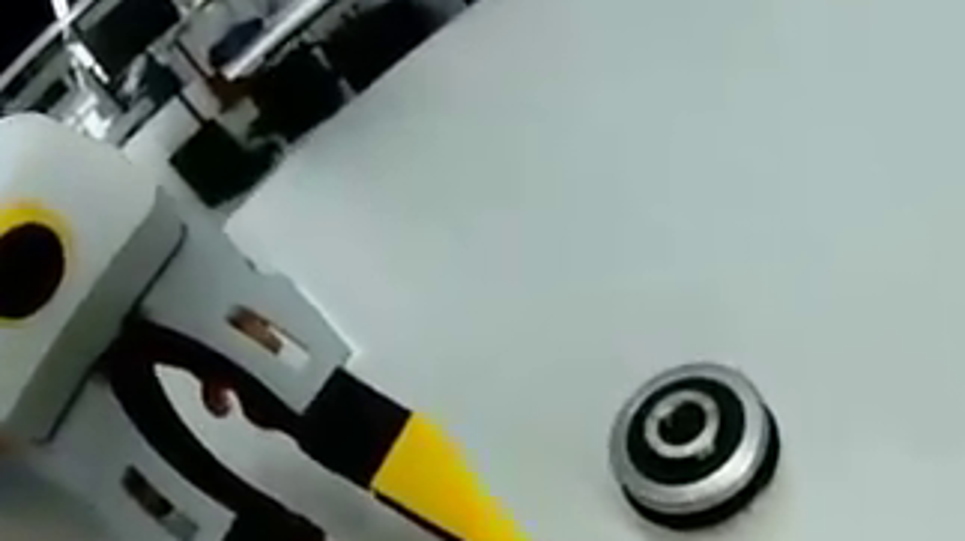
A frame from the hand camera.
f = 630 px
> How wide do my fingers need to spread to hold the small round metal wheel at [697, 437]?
It's about 4.1 cm across.
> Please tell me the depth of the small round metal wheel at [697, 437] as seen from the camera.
Roughly 15.0 cm from the viewpoint.
